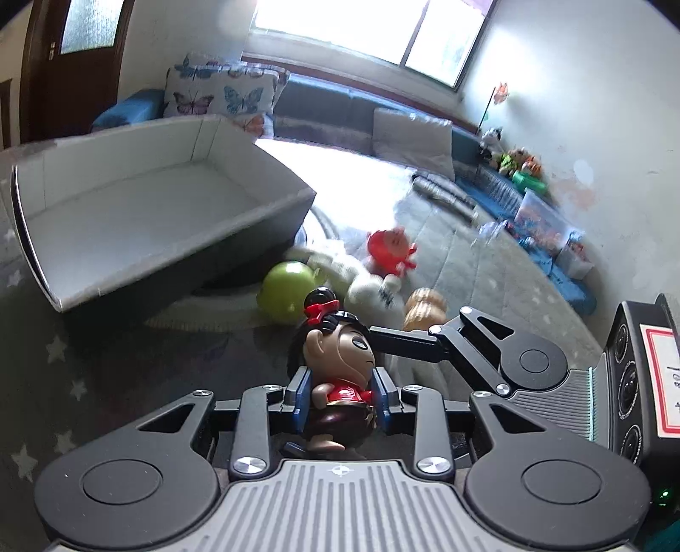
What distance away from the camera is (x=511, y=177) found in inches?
78.07

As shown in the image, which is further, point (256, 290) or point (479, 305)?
point (479, 305)

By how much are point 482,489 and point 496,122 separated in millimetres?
2904

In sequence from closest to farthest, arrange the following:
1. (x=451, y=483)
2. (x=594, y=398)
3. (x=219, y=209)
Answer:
(x=451, y=483)
(x=594, y=398)
(x=219, y=209)

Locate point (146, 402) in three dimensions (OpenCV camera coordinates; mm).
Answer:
(-131, 69, 174)

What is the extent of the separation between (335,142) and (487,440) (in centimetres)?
200.6

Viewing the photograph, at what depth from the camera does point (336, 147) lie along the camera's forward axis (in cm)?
178.4

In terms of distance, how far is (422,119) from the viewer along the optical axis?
1.80 metres

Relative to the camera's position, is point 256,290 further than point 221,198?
No

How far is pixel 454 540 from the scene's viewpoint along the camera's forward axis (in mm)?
41

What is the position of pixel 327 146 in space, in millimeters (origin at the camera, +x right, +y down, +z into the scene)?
(-96, -928, 1763)

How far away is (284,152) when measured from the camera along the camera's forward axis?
0.57 metres

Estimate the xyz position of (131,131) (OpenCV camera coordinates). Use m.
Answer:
(-0.228, -0.181, 0.249)

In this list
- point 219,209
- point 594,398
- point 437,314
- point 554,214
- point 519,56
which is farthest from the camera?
point 519,56

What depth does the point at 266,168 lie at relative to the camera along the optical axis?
345 millimetres

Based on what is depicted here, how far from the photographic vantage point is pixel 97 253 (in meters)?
0.21

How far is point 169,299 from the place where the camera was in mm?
231

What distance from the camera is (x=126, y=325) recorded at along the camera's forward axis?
198mm

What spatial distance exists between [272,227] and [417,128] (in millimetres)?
1910

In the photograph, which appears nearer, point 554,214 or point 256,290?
point 256,290

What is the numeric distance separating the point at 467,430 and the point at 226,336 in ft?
0.65

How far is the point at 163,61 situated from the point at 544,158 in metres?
2.61

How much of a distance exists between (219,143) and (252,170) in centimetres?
7.1
